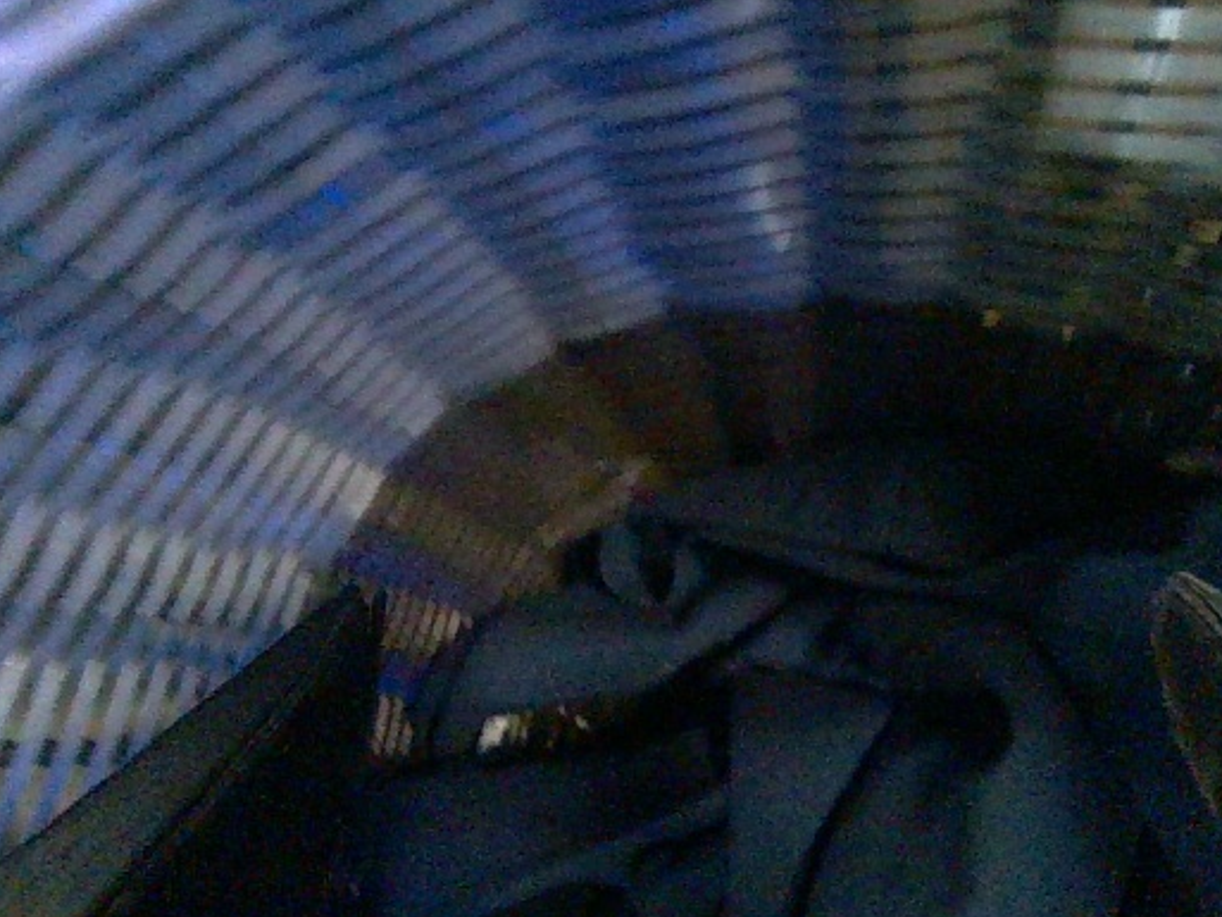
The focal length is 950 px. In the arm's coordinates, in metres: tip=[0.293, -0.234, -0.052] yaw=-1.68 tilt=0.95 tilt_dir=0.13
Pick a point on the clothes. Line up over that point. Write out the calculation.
Clothes: pixel (806, 763)
Going straight down, the gripper lands at: (879, 709)
Gap right in the picture ≈ -0.019 m
Gap up in the picture ≈ -0.013 m
Picture right, in the arm's axes = (cos(yaw), sin(yaw)) = (cos(-1.68), sin(-1.68)) = (-0.109, -0.994)
Picture up, in the arm's axes = (-sin(yaw), cos(yaw)) = (0.994, -0.109)
Move = gap right × picture right + gap up × picture up = -0.019 × (-0.109, -0.994) + (-0.013) × (0.994, -0.109) = (-0.011, 0.020) m
Goal = tip + move = (0.293, -0.234) + (-0.011, 0.020) = (0.282, -0.214) m
Distance to move = √((-0.011)² + 0.020²) = 0.023 m
Lined up before the move (within 0.02 m)? 0.023 ≥ 0.02, so no
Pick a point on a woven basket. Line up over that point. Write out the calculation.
Woven basket: pixel (379, 165)
Going straight down, the gripper lands at: (879, 709)
Gap right in the picture ≈ -0.075 m
Gap up in the picture ≈ 0.089 m
Picture right, in the arm's axes = (cos(yaw), sin(yaw)) = (cos(-1.68), sin(-1.68)) = (-0.109, -0.994)
Picture up, in the arm's axes = (-sin(yaw), cos(yaw)) = (0.994, -0.109)
Move = gap right × picture right + gap up × picture up = -0.075 × (-0.109, -0.994) + 0.089 × (0.994, -0.109) = (0.097, 0.065) m
Goal = tip + move = (0.293, -0.234) + (0.097, 0.065) = (0.390, -0.169) m
Distance to move = √(0.097² + 0.065²) = 0.117 m
Lined up before the move (within 0.02 m)? 0.117 ≥ 0.02, so no
